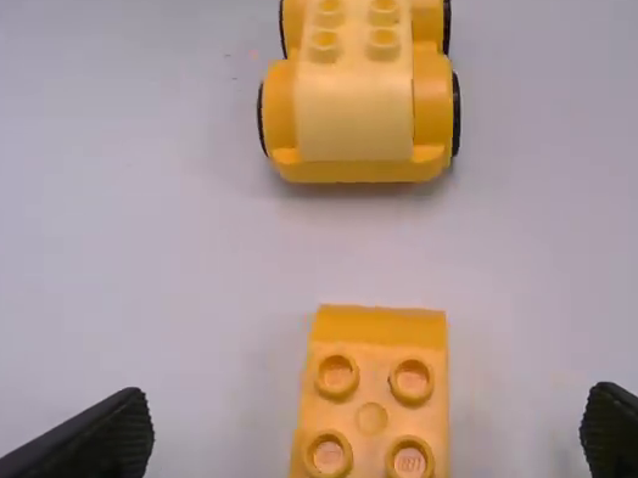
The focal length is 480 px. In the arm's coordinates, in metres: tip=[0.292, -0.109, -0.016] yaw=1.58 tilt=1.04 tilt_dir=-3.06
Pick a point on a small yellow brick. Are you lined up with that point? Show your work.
Small yellow brick: at (370, 419)
Spot straight below the gripper: (370, 416)
Offset right in the image ≈ 0.000 m
Offset up in the image ≈ -0.001 m
Image right, in the arm's axes = (cos(yaw), sin(yaw)) = (cos(1.58), sin(1.58)) = (-0.009, 1.000)
Image up, in the arm's axes = (-sin(yaw), cos(yaw)) = (-1.000, -0.009)
Move = offset right × image right + offset up × image up = 0.000 × (-0.009, 1.000) + (-0.001) × (-1.000, -0.009) = (0.001, 0.000) m
Goal = tip + move = (0.292, -0.109) + (0.001, 0.000) = (0.293, -0.109) m
Distance to move = √(0.001² + 0.000²) = 0.001 m
Lined up (within 0.02 m)? 0.001 < 0.02, so yes
